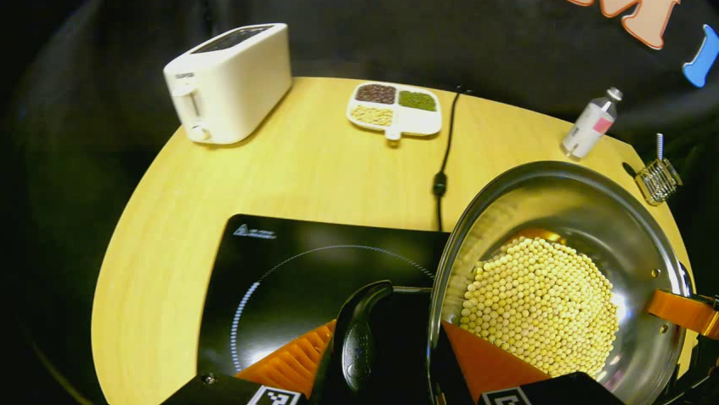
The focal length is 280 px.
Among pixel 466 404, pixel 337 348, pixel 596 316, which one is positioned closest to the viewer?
pixel 466 404

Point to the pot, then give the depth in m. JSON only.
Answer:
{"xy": [571, 274], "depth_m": 0.171}

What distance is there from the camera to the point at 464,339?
10.4 centimetres

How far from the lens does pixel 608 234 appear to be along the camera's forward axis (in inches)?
6.52

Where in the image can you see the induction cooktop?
(274,274)

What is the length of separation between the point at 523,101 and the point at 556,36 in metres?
0.20

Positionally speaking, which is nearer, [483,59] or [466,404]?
[466,404]

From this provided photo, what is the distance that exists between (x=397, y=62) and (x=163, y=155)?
0.46 meters

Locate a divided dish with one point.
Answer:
[394,108]

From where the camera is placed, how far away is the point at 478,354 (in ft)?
0.29

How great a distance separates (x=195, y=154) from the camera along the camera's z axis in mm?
356

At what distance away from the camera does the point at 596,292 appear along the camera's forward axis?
16.0 cm

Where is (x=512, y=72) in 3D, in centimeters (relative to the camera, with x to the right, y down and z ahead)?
(28.9, -29.3, 41.1)

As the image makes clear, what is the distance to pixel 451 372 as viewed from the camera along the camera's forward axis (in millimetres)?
81

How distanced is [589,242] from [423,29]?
45.7 cm

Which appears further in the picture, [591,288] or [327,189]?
[327,189]

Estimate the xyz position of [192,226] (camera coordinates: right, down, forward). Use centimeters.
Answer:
(-19.8, 3.0, 27.7)

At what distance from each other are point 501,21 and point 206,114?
505 millimetres

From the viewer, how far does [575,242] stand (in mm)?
185

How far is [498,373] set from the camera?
0.232 feet

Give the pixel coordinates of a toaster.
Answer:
(231, 81)
